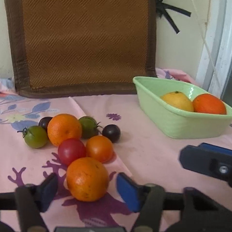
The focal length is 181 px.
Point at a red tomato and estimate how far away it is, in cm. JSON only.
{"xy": [71, 151], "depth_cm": 18.1}
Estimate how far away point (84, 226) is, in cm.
13.4
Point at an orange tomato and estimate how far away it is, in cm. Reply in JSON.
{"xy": [99, 148], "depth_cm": 18.8}
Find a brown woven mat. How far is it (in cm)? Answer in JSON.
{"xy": [83, 31], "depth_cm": 37.8}
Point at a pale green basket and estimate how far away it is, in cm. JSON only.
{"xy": [182, 125], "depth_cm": 22.9}
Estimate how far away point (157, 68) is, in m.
0.491
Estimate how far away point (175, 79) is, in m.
0.521
